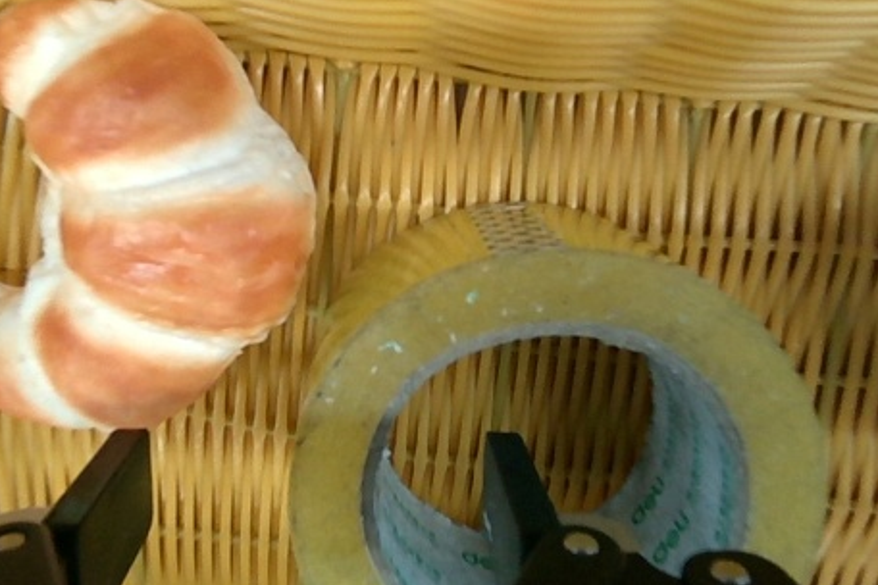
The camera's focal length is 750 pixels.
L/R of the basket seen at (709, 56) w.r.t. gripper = right
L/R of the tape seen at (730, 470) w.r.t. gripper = right
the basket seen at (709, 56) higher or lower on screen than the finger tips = higher
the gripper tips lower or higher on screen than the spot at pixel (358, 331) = lower
